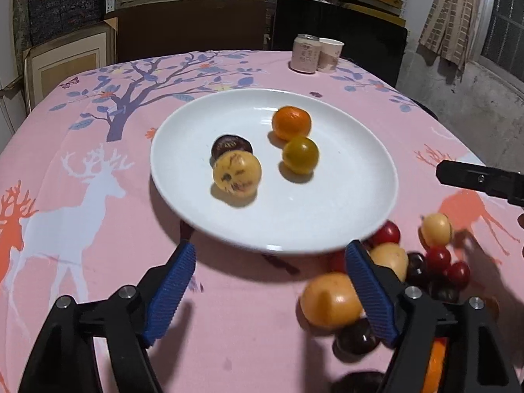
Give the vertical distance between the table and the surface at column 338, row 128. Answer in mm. 17
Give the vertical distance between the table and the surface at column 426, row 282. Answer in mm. 16
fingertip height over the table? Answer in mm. 55
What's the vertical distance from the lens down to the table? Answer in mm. 170
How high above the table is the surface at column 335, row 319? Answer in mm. 23
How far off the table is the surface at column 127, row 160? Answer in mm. 0
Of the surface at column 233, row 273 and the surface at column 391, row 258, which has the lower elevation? surface at column 233, row 273
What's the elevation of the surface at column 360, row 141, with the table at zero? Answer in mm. 22
